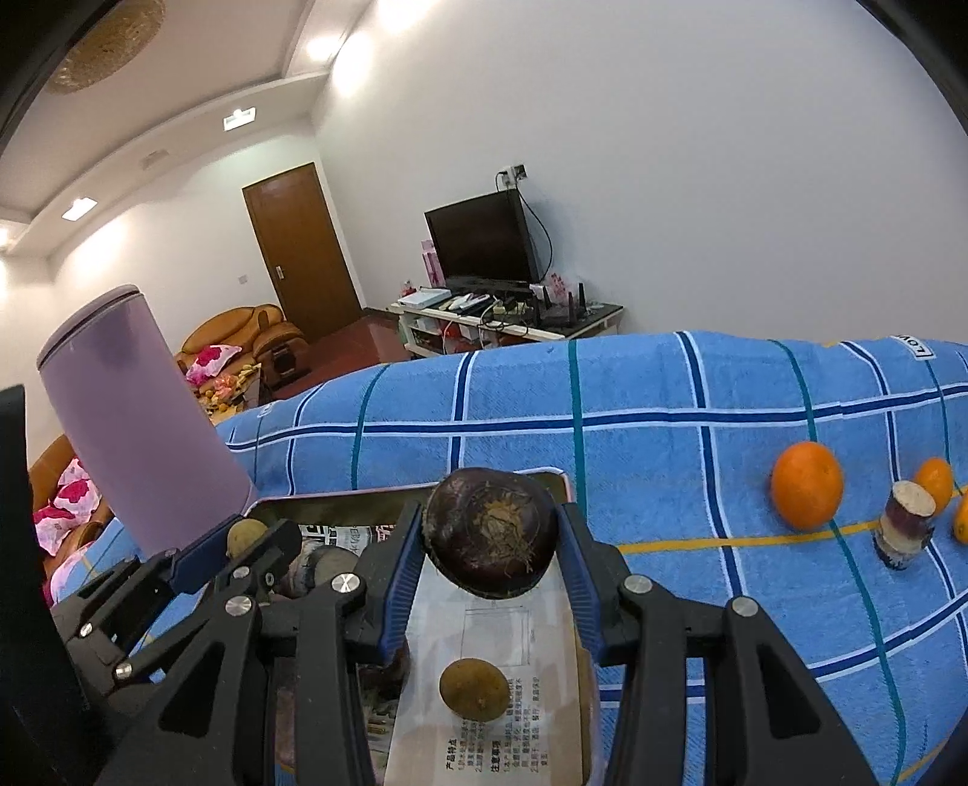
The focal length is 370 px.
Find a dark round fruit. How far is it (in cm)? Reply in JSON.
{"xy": [489, 522], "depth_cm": 10.5}
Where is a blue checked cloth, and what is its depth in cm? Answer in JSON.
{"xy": [670, 429], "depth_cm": 20.2}
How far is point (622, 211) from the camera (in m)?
1.16
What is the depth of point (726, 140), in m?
0.70
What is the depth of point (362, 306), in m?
4.18
